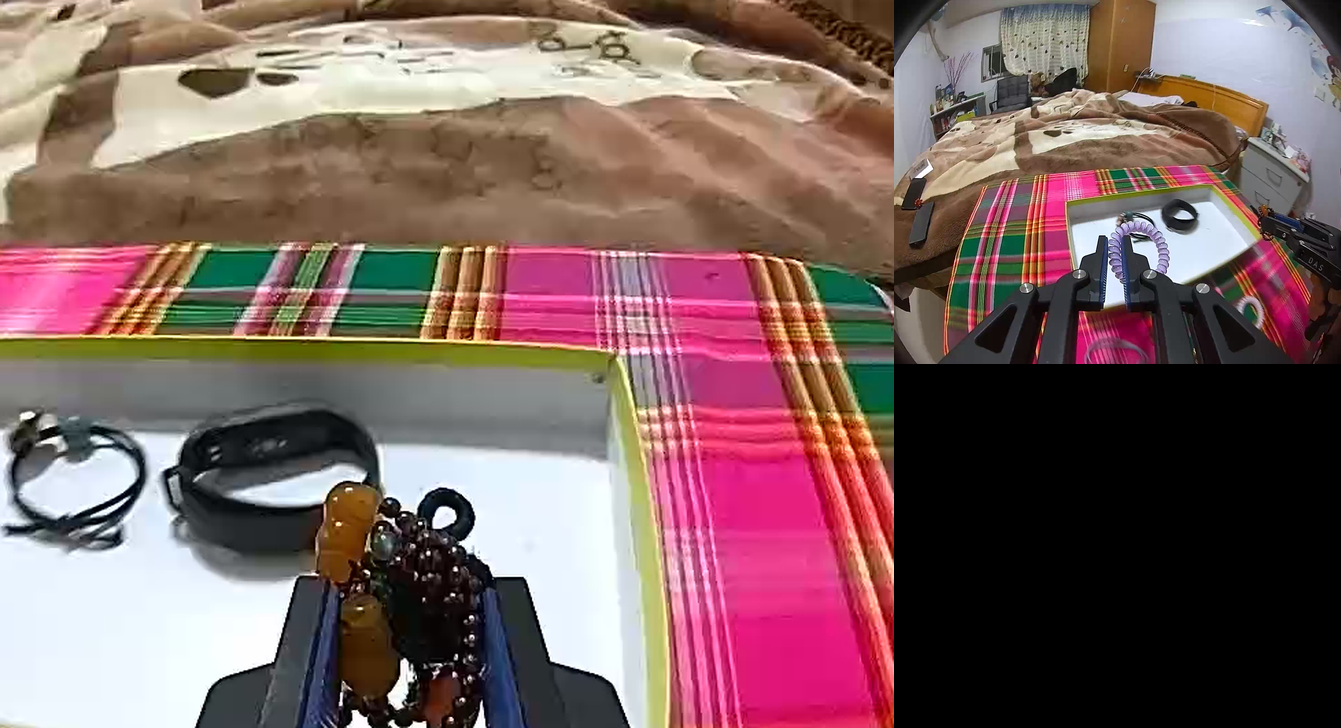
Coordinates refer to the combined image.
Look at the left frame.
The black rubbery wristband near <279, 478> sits 0.27 m from the camera.
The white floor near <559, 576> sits 0.24 m from the camera.
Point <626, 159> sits 0.61 m from the camera.
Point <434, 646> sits 0.11 m from the camera.
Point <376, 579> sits 0.11 m from the camera.
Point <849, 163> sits 0.62 m from the camera.
